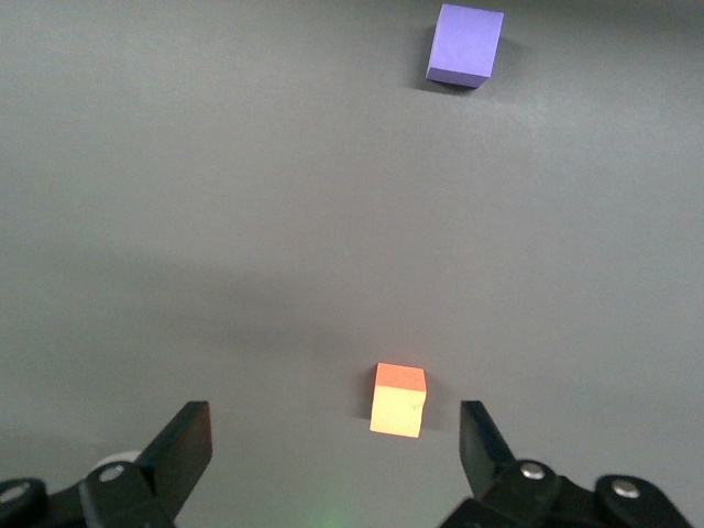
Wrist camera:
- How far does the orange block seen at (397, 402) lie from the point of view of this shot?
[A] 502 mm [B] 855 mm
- [A]
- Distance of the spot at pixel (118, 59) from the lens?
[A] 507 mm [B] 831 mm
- [A]
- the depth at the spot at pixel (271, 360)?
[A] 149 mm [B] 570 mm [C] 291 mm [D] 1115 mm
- [B]
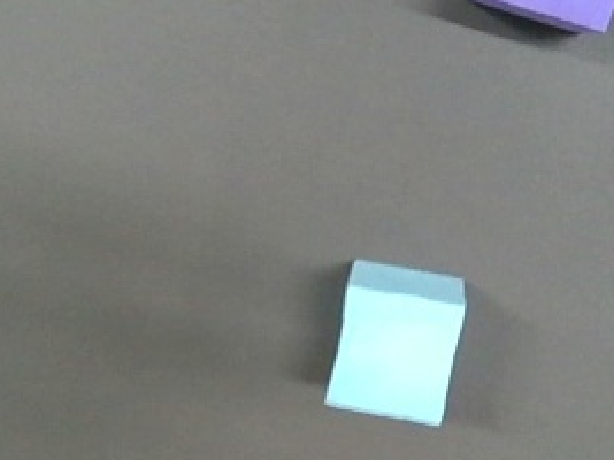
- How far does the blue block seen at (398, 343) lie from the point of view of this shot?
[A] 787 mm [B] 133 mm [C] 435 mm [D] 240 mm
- [C]
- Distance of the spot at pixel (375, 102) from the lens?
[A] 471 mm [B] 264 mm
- [A]
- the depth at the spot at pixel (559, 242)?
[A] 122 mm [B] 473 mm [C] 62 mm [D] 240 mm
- [B]
